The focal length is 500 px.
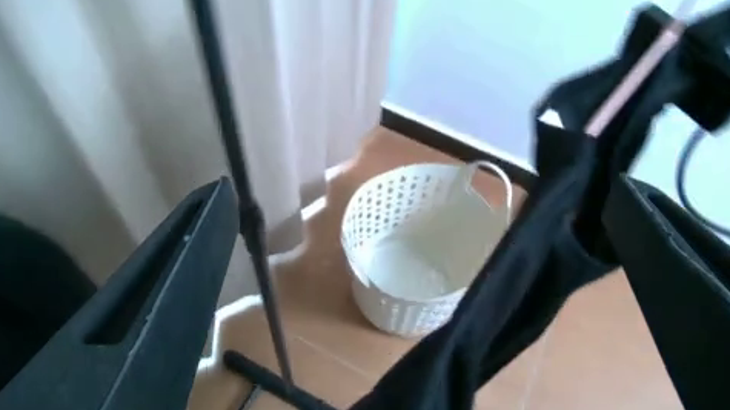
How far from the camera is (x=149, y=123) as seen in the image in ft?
2.241

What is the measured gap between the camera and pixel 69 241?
69.6cm

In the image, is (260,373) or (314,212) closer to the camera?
(260,373)

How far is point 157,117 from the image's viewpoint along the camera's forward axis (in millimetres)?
689

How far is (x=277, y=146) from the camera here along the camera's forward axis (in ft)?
3.263

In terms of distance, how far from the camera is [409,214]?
146.6 centimetres

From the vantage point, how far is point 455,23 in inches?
57.82

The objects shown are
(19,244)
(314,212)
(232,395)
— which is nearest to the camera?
(19,244)

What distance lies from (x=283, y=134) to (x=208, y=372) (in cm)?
70.4

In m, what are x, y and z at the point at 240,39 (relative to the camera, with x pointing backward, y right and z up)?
(-0.764, -0.188, 0.251)

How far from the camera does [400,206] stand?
1.443m

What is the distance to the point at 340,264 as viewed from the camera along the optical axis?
152.7 cm

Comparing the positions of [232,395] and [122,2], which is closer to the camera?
[122,2]

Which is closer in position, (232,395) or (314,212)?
(232,395)

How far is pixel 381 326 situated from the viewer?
1.358 meters

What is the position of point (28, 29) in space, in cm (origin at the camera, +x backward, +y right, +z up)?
(-50.2, -33.1, 17.3)

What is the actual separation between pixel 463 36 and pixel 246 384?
116.1 centimetres

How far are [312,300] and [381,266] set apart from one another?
0.225m

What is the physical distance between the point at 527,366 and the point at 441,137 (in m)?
0.842

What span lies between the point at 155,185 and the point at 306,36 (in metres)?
0.409

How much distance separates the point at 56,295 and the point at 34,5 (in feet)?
0.947

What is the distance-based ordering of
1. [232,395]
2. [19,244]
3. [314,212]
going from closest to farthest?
[19,244] < [232,395] < [314,212]

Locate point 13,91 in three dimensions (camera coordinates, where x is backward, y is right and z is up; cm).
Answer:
(-52.4, -36.1, 11.7)
